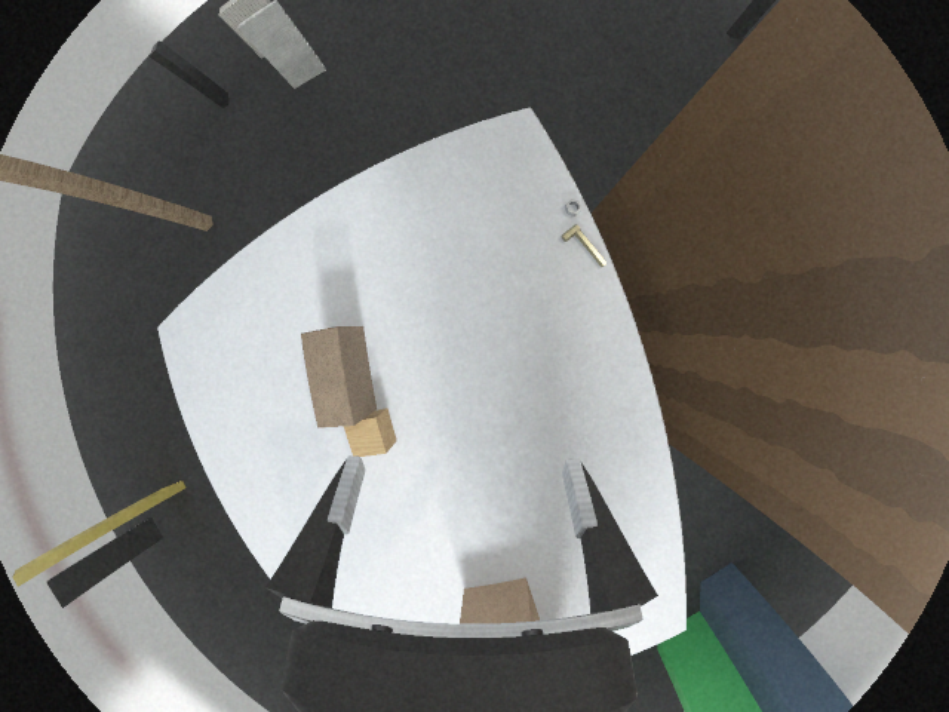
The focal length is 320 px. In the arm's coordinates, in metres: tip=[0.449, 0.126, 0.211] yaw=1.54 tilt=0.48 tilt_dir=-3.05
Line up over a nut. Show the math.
Nut: at (573, 212)
Spot straight below the gripper: (479, 390)
Offset right in the image ≈ 0.076 m
Offset up in the image ≈ 0.150 m
Image right, in the arm's axes = (cos(yaw), sin(yaw)) = (cos(1.54), sin(1.54)) = (0.031, 1.000)
Image up, in the arm's axes = (-sin(yaw), cos(yaw)) = (-1.000, 0.031)
Move = offset right · image right + offset up · image up = 0.076 · (0.031, 1.000) + 0.150 · (-1.000, 0.031) = (-0.148, 0.081) m
Target = tip + move = (0.449, 0.126) + (-0.148, 0.081) = (0.301, 0.207) m
Distance to move = √((-0.148)² + 0.081²) = 0.169 m
Lined up before the move (within 0.02 m)? 0.169 ≥ 0.02, so no
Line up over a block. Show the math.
Block: at (371, 435)
Spot straight below the gripper: (479, 390)
Offset right in the image ≈ -0.085 m
Offset up in the image ≈ -0.035 m
Image right, in the arm's axes = (cos(yaw), sin(yaw)) = (cos(1.54), sin(1.54)) = (0.031, 1.000)
Image up, in the arm's axes = (-sin(yaw), cos(yaw)) = (-1.000, 0.031)
Move = offset right · image right + offset up · image up = -0.085 · (0.031, 1.000) + (-0.035) · (-1.000, 0.031) = (0.032, -0.086) m
Target = tip + move = (0.449, 0.126) + (0.032, -0.086) = (0.481, 0.040) m
Distance to move = √(0.032² + (-0.086)²) = 0.092 m
Lined up before the move (within 0.02 m)? 0.092 ≥ 0.02, so no
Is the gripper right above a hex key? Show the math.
Hex key: at (584, 242)
Spot straight below the gripper: (479, 390)
Offset right in the image ≈ 0.085 m
Offset up in the image ≈ 0.125 m
Image right, in the arm's axes = (cos(yaw), sin(yaw)) = (cos(1.54), sin(1.54)) = (0.031, 1.000)
Image up, in the arm's axes = (-sin(yaw), cos(yaw)) = (-1.000, 0.031)
Move = offset right · image right + offset up · image up = 0.085 · (0.031, 1.000) + 0.125 · (-1.000, 0.031) = (-0.122, 0.089) m
Target = tip + move = (0.449, 0.126) + (-0.122, 0.089) = (0.327, 0.215) m
Distance to move = √((-0.122)² + 0.089²) = 0.151 m
Lined up (within 0.02 m)? 0.151 ≥ 0.02, so no
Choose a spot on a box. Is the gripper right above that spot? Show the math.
Box: at (338, 376)
Spot straight below the gripper: (479, 390)
Offset right in the image ≈ -0.101 m
Offset up in the image ≈ 0.017 m
Image right, in the arm's axes = (cos(yaw), sin(yaw)) = (cos(1.54), sin(1.54)) = (0.031, 1.000)
Image up, in the arm's axes = (-sin(yaw), cos(yaw)) = (-1.000, 0.031)
Move = offset right · image right + offset up · image up = -0.101 · (0.031, 1.000) + 0.017 · (-1.000, 0.031) = (-0.020, -0.100) m
Target = tip + move = (0.449, 0.126) + (-0.020, -0.100) = (0.429, 0.026) m
Distance to move = √((-0.020)² + (-0.100)²) = 0.102 m
Lined up (within 0.02 m)? 0.102 ≥ 0.02, so no
